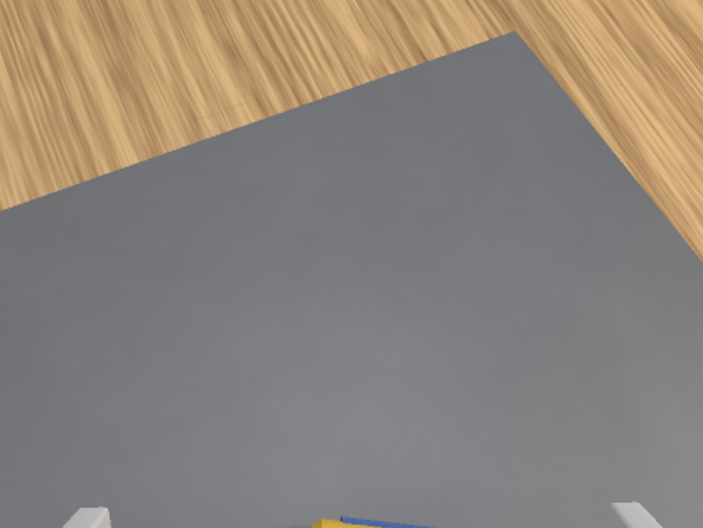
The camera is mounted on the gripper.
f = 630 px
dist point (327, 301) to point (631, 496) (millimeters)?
144 mm

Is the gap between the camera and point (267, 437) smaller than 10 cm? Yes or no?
No

